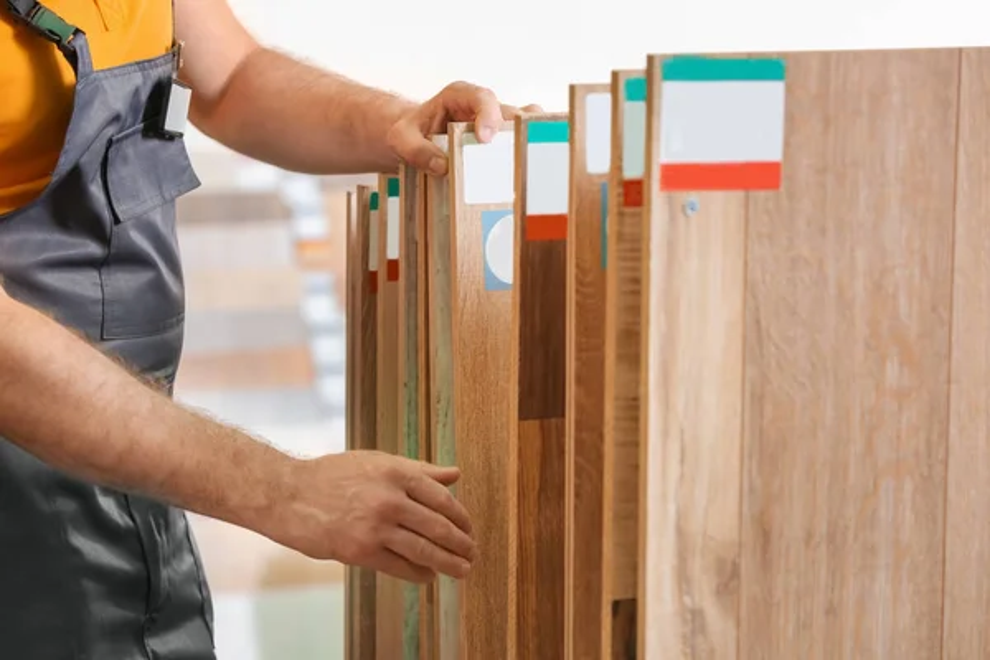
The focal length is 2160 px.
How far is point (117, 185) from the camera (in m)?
2.306
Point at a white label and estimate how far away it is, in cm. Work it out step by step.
Location: (721, 122)
Opposite edges: (662, 127), (782, 119)
Apparent size = √((782 - 662)² + (127 - 119)²) = 120 px
True size ≈ 9.2 cm
Distance from the camera = focal length × true size / apparent size = 2160 × 9.2 / 120 = 165.6 cm
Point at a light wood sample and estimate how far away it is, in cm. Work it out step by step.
Location: (622, 358)
Opposite edges: (622, 655), (627, 71)
Apparent size = √((627 - 622)² + (655 - 71)²) = 584 px
True size ≈ 45.9 cm
Distance from the camera = focal length × true size / apparent size = 2160 × 45.9 / 584 = 169.8 cm
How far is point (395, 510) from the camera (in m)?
1.958
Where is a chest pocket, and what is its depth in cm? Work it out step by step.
Location: (144, 233)
Opposite edges: (139, 335), (149, 122)
Apparent size = √((149 - 139)² + (335 - 122)²) = 213 px
True size ≈ 23.1 cm
Distance from the camera = focal length × true size / apparent size = 2160 × 23.1 / 213 = 234.3 cm
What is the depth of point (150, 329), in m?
2.360
